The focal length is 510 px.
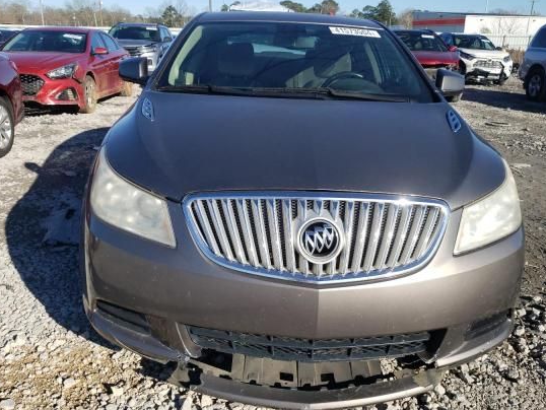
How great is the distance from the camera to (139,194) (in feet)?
6.34

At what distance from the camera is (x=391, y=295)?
175 cm

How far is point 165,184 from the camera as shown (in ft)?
6.27

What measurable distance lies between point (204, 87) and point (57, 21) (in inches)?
2765

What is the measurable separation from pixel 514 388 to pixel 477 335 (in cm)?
53

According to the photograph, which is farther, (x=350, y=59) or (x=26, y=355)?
(x=350, y=59)

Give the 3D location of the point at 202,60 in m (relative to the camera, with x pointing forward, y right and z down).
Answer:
(3.23, -0.44, -0.91)

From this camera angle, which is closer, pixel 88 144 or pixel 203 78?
pixel 203 78

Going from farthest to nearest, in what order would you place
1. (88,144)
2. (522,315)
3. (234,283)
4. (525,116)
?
(525,116) → (88,144) → (522,315) → (234,283)

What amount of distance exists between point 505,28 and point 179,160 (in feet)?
193

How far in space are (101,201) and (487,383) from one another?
189cm

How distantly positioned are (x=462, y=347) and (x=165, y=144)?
1.45 meters

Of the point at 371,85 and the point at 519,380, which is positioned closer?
the point at 519,380

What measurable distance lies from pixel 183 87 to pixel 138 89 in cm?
1130

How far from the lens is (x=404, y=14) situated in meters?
76.2

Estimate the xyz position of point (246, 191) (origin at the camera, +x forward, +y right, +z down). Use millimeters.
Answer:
(1817, -95, -48)

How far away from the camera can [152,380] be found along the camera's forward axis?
229cm

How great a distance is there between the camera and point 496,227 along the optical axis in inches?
78.5

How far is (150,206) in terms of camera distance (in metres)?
1.89

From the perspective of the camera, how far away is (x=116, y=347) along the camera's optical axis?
2461mm

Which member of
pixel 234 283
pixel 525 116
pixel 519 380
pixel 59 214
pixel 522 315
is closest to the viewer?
pixel 234 283

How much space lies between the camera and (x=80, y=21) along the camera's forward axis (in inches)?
2586

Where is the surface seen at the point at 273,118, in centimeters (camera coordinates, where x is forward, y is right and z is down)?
(245, 0, -41)
